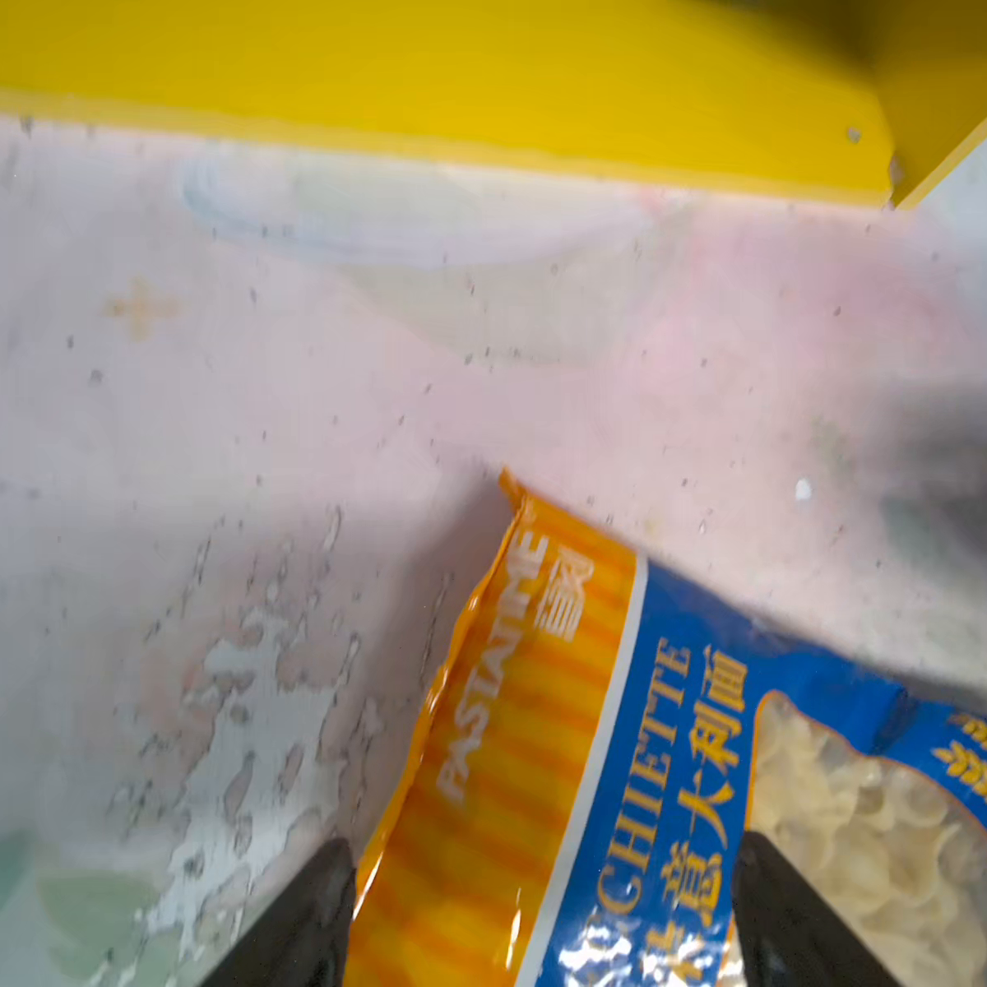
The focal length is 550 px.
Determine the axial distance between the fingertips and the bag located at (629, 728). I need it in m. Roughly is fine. ~0.06 metres
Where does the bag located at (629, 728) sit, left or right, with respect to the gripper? right
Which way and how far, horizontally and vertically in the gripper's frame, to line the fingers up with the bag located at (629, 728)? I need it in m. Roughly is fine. right 0.03 metres; down 0.03 metres
